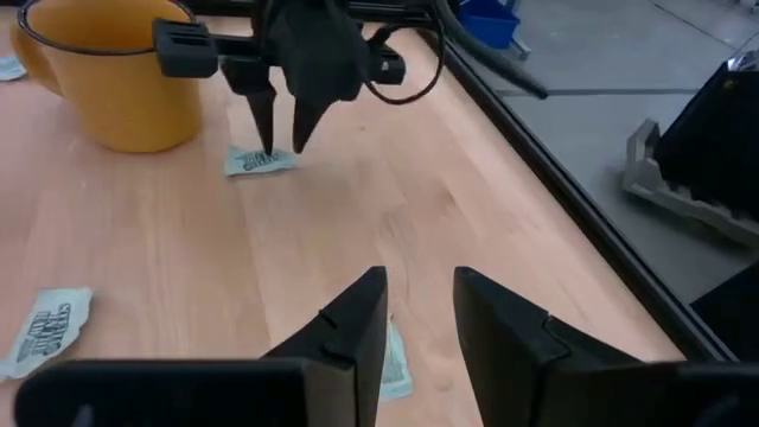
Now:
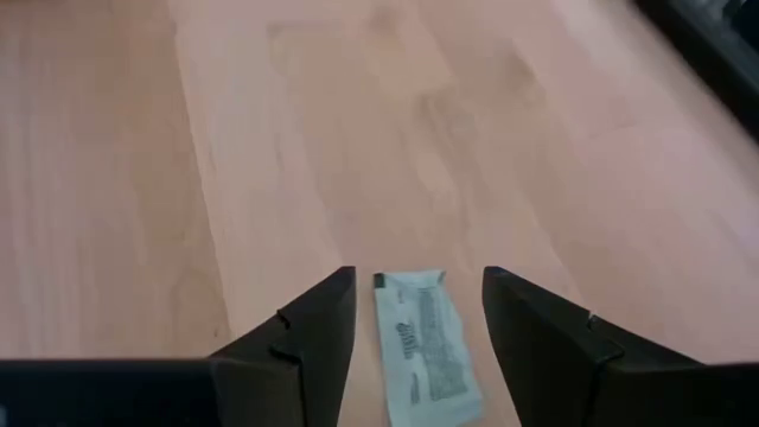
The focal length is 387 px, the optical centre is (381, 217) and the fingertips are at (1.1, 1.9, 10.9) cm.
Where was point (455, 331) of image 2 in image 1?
[398, 345]
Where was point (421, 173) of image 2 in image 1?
[383, 259]
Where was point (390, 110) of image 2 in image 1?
[365, 221]
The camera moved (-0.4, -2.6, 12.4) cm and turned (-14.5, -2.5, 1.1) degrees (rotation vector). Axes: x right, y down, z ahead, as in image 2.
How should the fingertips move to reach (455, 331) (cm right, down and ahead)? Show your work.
In image 1: (398, 345)
Lens distortion: small
Without the rotation = (398, 345) rotated by (14.5, 2.5, -1.1) degrees = (415, 242)
Shift in y = 242 - 331 = -89 px
Pixels from centre = 242 - 217 = 25 px
Depth = (focal length * move down - pixels from centre * move ahead) / shift = (387 * (-2.6) - 25 * 12.4) / (-89) = (-1006.2 - 310) / (-89) = -1316.2 / (-89) = 14.8 cm
Right of the camera = (x - centre x) * depth / focal length = (455 - 381) * 14.8 / 387 = 2.8 cm
Down from the camera = (y - centre y) * depth / focal length = (331 - 217) * 14.8 / 387 = 4.4 cm
From the fingertips = (right, down, depth) - fingertips = (2.8, 4.4, 14.8) - (1.1, 1.9, 10.9) = (1.7, 2.5, 3.9) cm
If I closed now, would that point be between the fingertips? no
